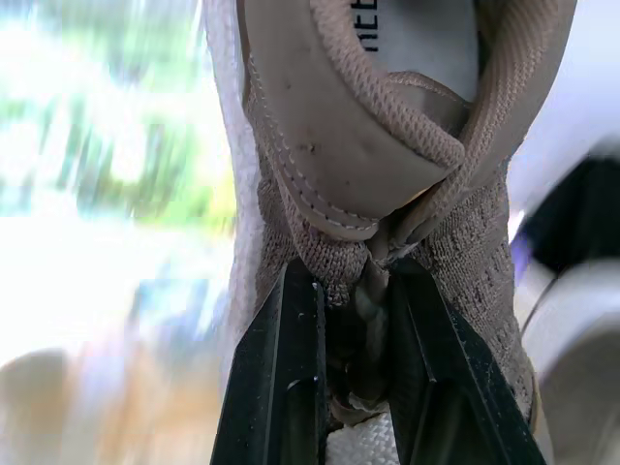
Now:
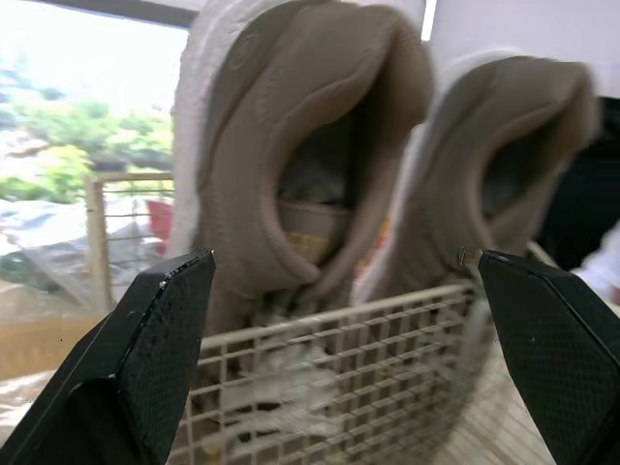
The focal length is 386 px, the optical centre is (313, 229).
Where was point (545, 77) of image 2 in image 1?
out of view
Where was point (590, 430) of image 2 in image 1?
on the gripper
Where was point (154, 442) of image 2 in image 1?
on the gripper
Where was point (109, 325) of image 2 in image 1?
on the gripper
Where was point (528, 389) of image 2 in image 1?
on the gripper
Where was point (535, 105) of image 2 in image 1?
out of view
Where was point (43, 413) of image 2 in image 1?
on the gripper
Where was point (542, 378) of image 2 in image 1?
on the gripper
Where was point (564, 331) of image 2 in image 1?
on the gripper
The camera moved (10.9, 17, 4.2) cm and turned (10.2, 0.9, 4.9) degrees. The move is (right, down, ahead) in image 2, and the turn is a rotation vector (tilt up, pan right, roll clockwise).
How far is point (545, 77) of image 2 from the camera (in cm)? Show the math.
Match in image 1: out of view, so can't triangulate
Depth by eye ≈ 15.2 cm
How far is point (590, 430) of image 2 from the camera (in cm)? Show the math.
Match in image 1: it moves with the camera, so can't triangulate
Depth by eye ≈ 6.2 cm
